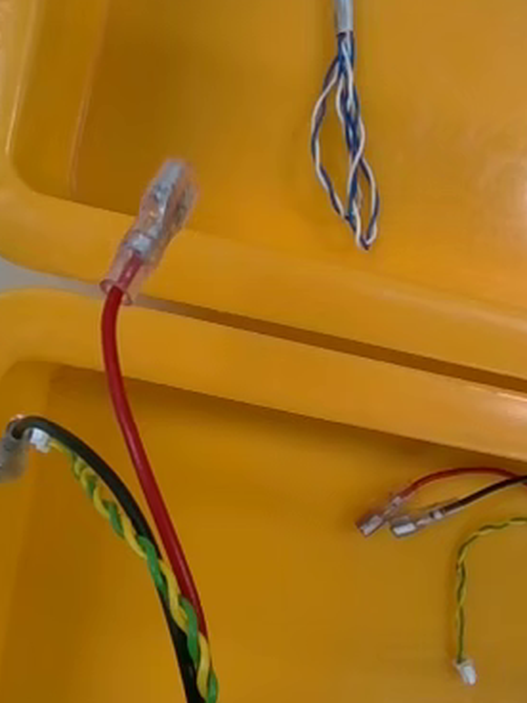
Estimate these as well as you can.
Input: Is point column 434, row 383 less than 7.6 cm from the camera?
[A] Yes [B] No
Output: B
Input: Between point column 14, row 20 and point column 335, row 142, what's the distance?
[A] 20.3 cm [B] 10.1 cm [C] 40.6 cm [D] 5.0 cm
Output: B
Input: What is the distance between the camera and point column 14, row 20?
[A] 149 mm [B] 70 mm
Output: A
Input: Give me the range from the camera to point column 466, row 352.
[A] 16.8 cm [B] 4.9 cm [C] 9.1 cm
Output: A
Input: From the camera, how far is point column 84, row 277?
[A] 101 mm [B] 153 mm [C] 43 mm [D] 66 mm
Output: B
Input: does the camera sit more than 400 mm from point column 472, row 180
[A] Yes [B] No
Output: B
